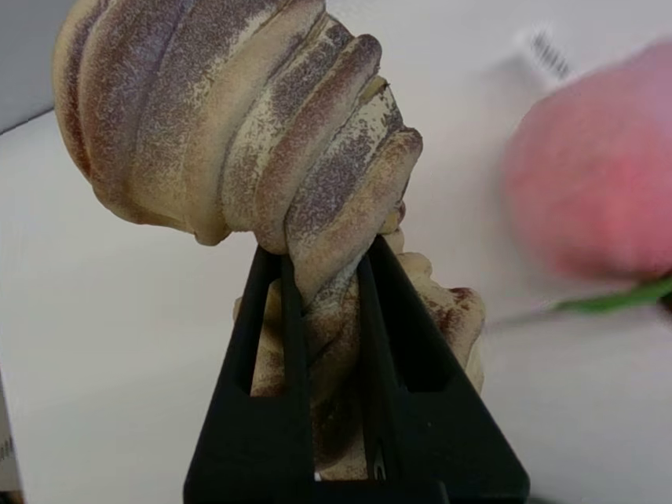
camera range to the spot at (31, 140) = 36.5 centimetres
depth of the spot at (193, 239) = 33.1 centimetres
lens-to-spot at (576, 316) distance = 28.0 centimetres
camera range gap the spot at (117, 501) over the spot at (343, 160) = 24.0 centimetres
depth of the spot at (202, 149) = 8.7 centimetres
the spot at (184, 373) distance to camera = 32.6 centimetres
